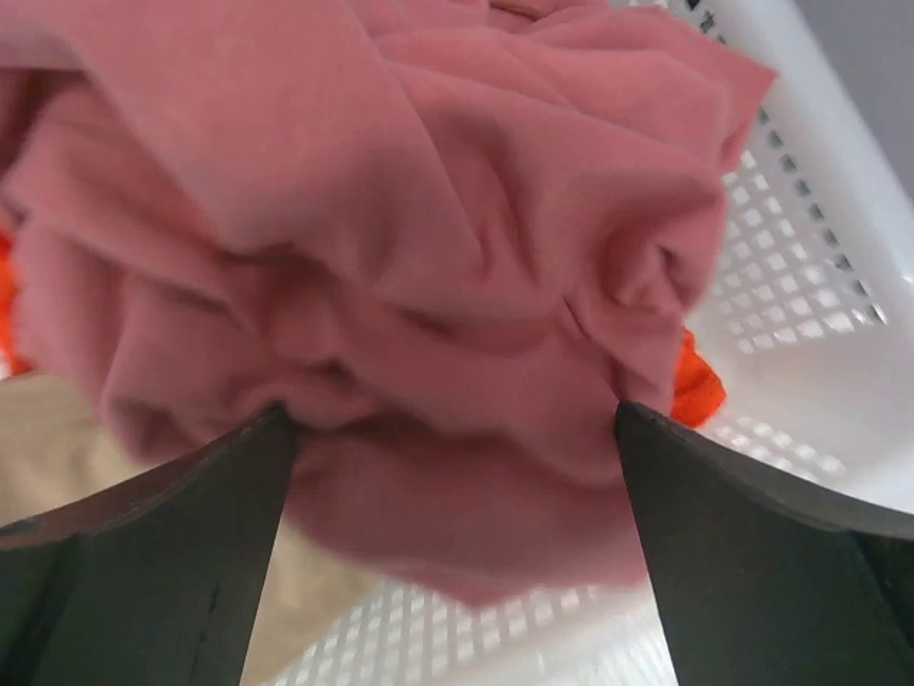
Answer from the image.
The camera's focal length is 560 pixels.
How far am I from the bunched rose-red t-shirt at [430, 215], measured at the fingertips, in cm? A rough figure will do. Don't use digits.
Six centimetres.
